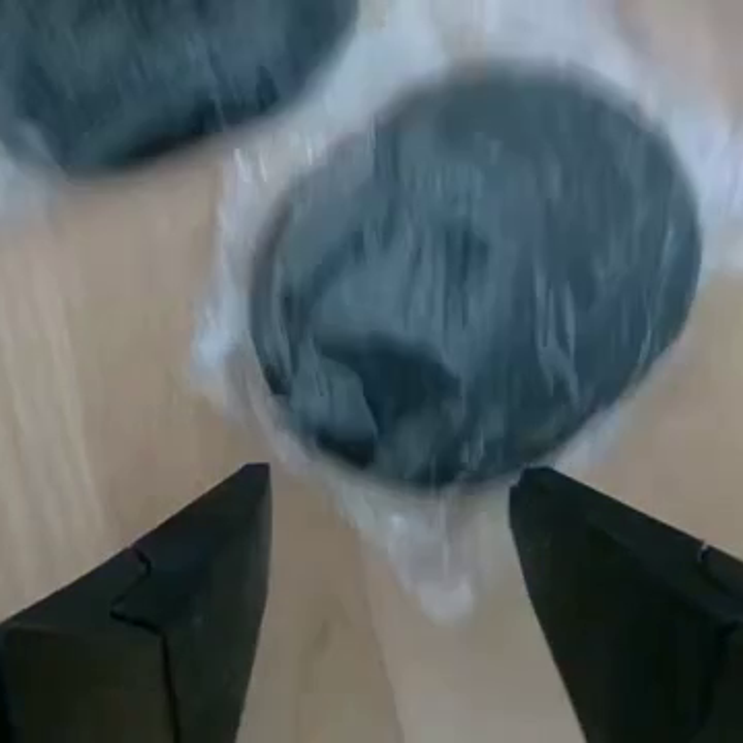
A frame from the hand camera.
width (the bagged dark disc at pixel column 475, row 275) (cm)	10.4
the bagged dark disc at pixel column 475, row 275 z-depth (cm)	13.7
